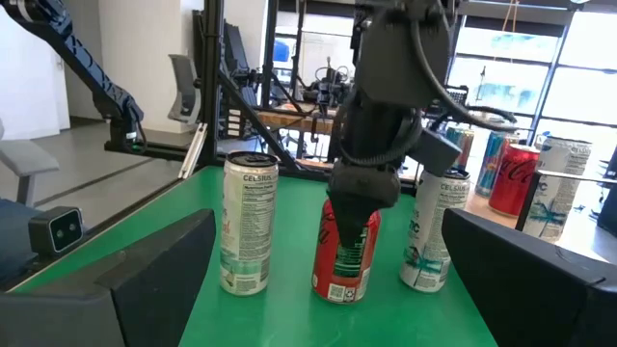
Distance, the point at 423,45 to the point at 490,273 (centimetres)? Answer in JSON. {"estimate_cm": 16.5}
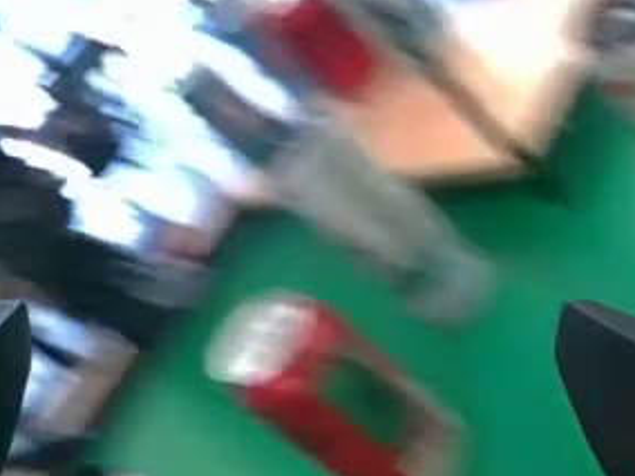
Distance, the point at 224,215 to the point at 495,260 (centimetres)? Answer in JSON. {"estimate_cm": 47.2}
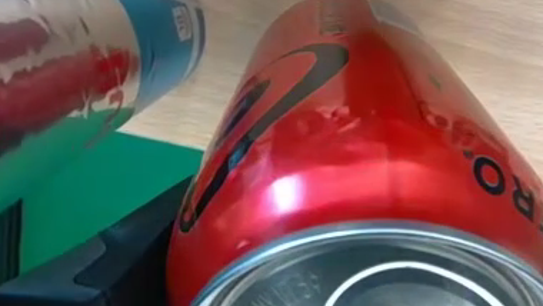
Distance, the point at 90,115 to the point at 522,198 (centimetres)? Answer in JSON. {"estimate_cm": 8.9}
